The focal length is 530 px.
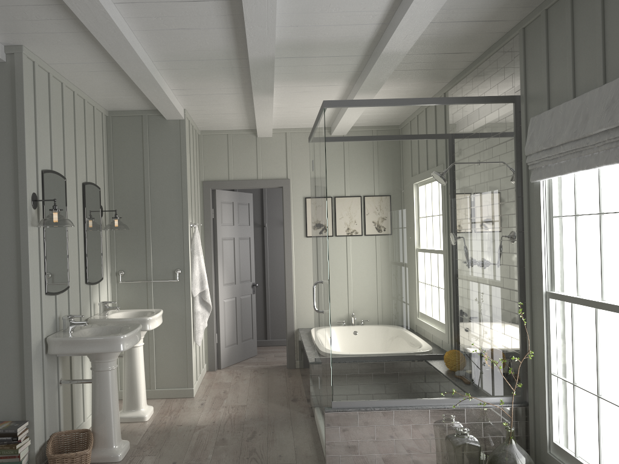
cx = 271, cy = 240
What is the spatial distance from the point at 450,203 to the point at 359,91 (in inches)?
57.3

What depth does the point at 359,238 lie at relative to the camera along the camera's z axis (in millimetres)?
3308

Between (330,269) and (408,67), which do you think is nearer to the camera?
(330,269)

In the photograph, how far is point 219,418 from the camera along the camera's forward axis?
454cm

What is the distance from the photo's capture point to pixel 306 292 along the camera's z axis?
6187 millimetres

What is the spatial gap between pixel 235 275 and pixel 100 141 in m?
2.38

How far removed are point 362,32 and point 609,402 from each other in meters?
2.42

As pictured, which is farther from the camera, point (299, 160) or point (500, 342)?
point (299, 160)

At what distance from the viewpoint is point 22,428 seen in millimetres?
3273

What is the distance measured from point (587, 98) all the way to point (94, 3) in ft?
7.91

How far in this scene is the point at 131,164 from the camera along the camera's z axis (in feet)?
16.9

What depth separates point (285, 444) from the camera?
3.93m

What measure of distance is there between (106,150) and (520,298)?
379cm

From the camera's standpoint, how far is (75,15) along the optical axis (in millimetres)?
2945

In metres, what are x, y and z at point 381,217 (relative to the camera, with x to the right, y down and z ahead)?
(0.68, -0.14, 3.31)

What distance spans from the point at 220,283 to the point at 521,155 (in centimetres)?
381

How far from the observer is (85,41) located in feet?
10.9

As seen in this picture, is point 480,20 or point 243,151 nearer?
point 480,20

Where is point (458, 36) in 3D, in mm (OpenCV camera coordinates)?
(1197, -1308, 3426)

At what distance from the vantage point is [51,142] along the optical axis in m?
3.78

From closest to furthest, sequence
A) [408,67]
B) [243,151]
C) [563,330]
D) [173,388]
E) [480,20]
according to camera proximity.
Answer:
[563,330], [480,20], [408,67], [173,388], [243,151]

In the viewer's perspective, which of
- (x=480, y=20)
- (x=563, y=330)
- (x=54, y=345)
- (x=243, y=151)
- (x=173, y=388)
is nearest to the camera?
(x=563, y=330)

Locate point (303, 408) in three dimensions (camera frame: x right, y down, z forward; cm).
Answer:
(28, 149, 473)
